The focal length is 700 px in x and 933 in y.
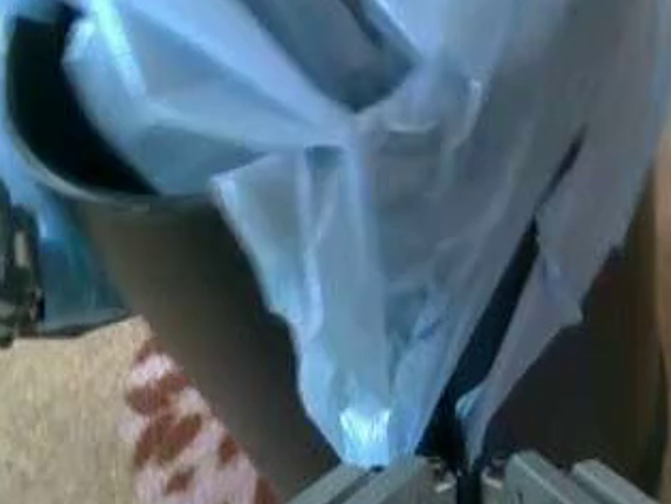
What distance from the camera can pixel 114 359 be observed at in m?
0.522

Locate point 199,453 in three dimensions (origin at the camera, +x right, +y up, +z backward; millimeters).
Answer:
(-85, -96, -459)

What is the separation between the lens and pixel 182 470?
45.5 cm

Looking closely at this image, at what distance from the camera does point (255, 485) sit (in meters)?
0.437

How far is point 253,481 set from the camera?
44.0 centimetres

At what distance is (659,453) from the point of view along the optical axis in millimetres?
367

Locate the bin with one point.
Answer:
(575,353)

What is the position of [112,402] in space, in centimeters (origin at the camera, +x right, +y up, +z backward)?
(-15.2, -7.7, -50.1)

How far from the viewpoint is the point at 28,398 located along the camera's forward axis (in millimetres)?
522

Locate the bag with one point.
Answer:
(364, 95)

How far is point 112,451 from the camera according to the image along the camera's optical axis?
1.568ft

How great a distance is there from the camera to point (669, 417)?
15.28 inches
